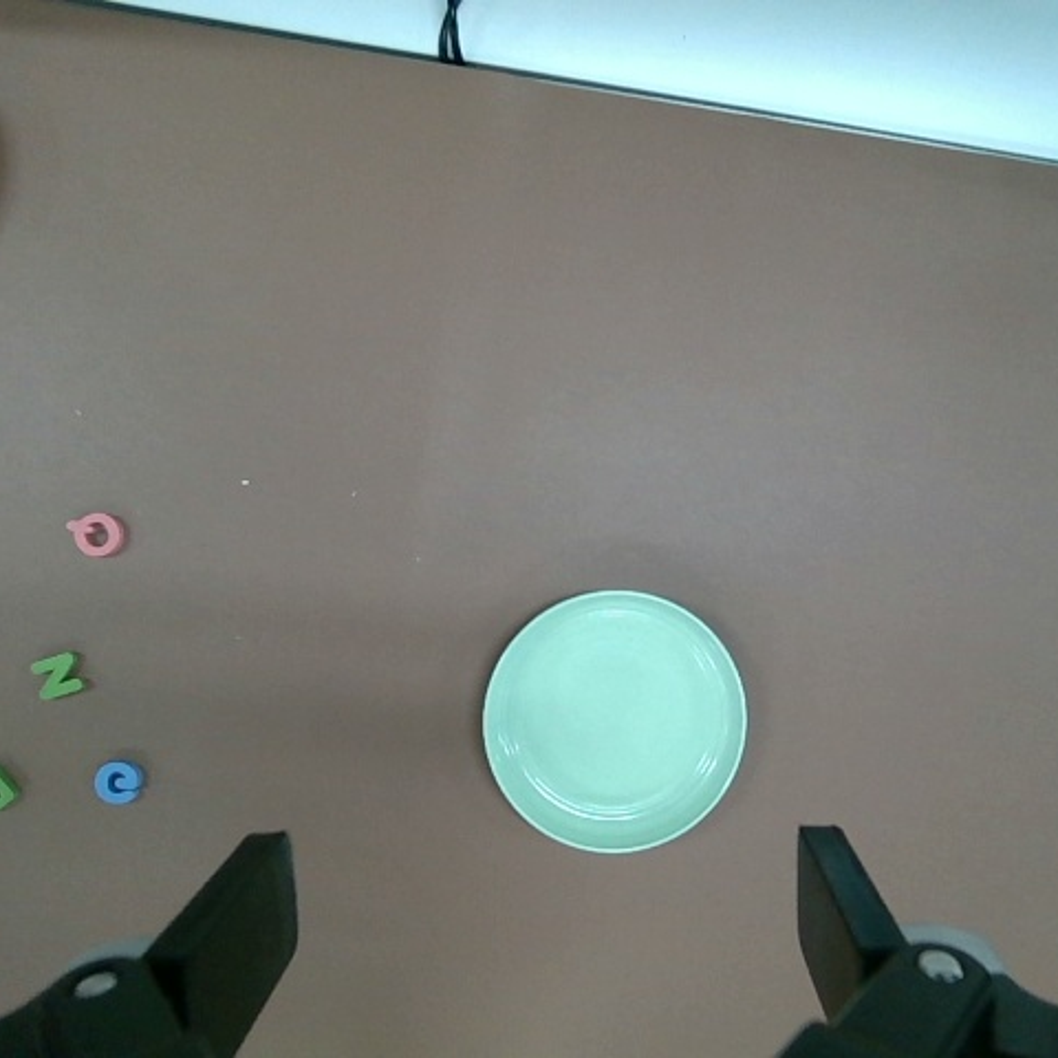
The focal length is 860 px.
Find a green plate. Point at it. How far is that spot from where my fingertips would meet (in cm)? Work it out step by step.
Where the fingertips would meet: pixel (546, 843), depth ≈ 16.4 cm
Green plate: pixel (618, 719), depth ≈ 66.2 cm
Ahead = object depth − fingertip depth = 66.2 − 16.4 = 49.8 cm
Right of the fingertips ≈ 2.3 cm
Down from the fingertips ≈ 8.5 cm
Distance = √(ahead² + right² + down²) = √(49.8² + 2.3² + 8.5²) = 50.6 cm
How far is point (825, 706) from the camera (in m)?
0.675
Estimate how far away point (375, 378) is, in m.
0.651
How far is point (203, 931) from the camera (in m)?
0.115
